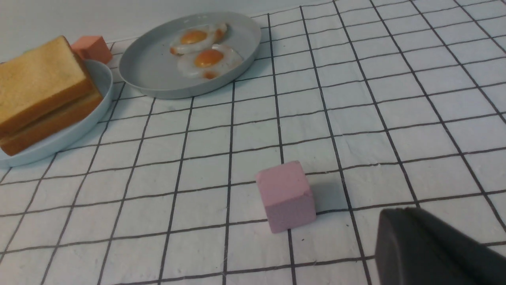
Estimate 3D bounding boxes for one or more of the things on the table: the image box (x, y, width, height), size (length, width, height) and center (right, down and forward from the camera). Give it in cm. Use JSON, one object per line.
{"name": "pink block", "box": [256, 161, 60, 72], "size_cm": [3.4, 3.3, 3.6], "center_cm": [2.5, 4.2, 26.3]}

